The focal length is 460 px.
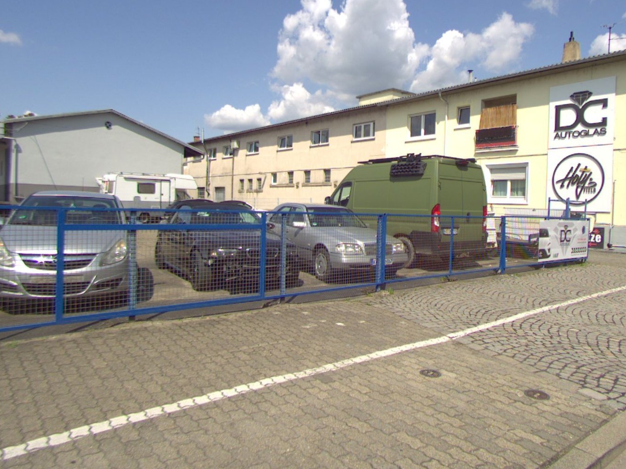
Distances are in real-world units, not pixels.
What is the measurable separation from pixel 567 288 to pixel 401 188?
410 centimetres

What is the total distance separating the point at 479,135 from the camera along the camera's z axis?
21347 mm

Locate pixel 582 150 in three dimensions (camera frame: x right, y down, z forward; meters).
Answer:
(10.76, -3.20, 17.86)

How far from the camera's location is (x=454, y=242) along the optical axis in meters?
8.95

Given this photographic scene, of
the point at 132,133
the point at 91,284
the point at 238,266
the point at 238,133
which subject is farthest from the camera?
the point at 238,133

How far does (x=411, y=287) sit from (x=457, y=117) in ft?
54.8

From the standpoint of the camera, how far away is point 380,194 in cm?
1136

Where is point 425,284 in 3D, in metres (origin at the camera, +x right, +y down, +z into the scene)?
(2.10, 0.89, 8.58)

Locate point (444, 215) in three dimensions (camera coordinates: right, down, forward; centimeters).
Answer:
(294, -41, 1017)

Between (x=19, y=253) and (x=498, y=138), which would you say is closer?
(x=19, y=253)

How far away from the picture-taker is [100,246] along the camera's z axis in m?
5.82

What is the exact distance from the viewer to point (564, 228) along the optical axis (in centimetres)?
1179

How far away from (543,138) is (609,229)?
4.46 meters

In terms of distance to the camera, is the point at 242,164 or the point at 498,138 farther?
the point at 242,164

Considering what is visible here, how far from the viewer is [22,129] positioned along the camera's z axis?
2892cm

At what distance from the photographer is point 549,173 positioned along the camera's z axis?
748 inches

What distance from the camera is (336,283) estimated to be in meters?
8.45

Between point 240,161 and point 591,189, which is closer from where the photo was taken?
point 591,189

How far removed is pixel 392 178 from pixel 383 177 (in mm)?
304

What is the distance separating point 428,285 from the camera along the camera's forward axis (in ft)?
27.4

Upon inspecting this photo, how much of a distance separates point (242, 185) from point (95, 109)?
12.7 meters

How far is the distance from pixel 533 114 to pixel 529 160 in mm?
1924

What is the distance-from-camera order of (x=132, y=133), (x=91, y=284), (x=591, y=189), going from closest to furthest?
(x=91, y=284) < (x=591, y=189) < (x=132, y=133)
